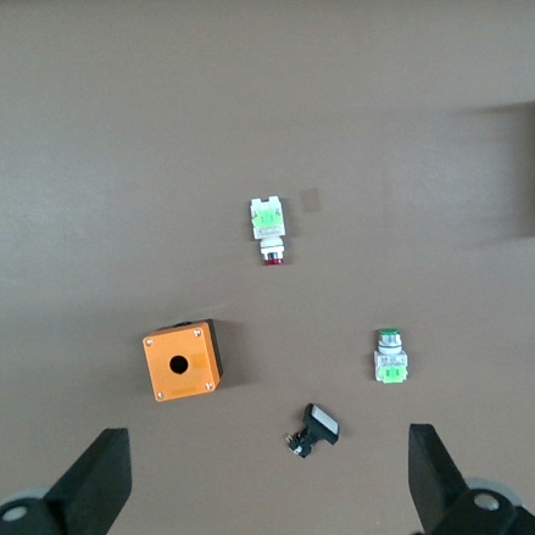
To pick up the orange box seen at (183, 356), how wide is it across? (Unit: millimeters) Spell it out.
Answer:
Eighty-one millimetres.
